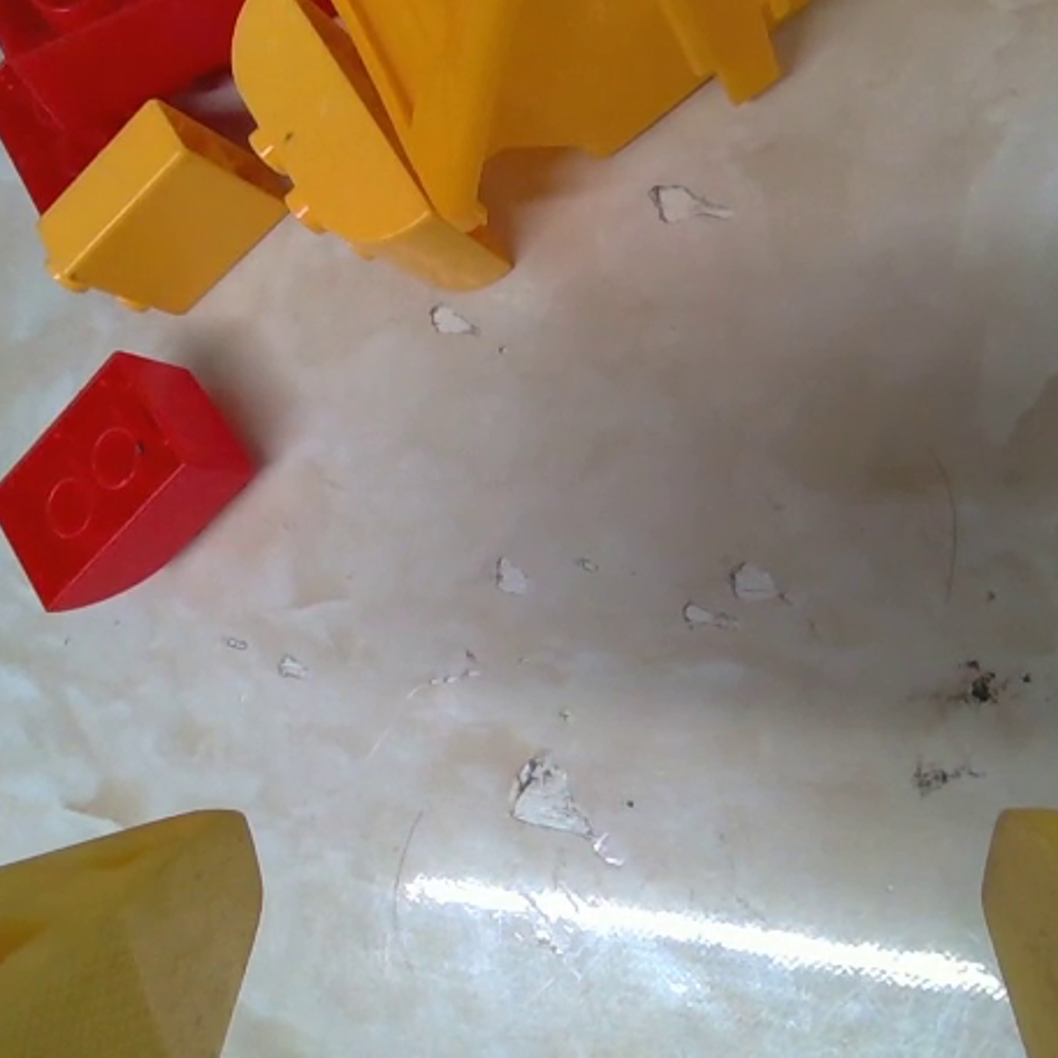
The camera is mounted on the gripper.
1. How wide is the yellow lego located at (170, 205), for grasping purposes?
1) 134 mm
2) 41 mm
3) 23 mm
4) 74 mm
2)
